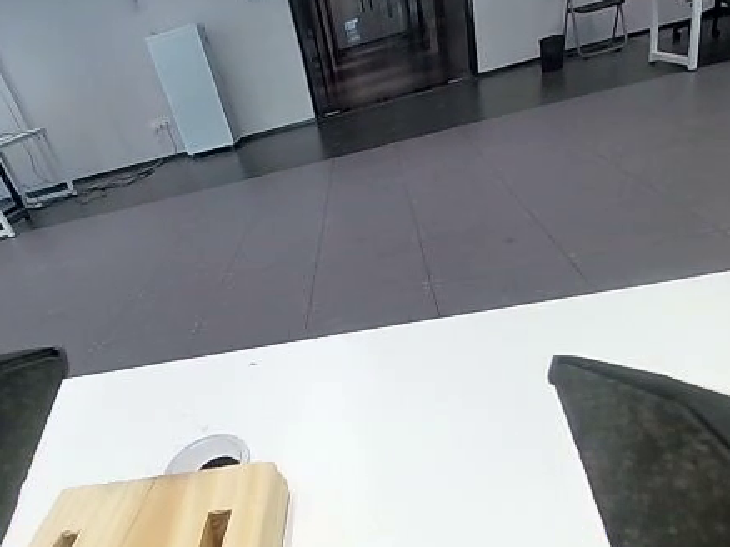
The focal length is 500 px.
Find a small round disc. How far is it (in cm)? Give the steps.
Location: (219, 452)
Endpoints: (173, 457), (247, 445)
Size in the image = sqrt((247 - 173)**2 + (457 - 445)**2) = 75 px
Physical size ~ 5.2 cm
Depth = focal length * physical size / size in the image = 500 * 5.2 / 75 = 34.7 cm
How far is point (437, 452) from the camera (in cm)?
29.3
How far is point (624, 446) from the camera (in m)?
0.075
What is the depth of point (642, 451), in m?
0.071
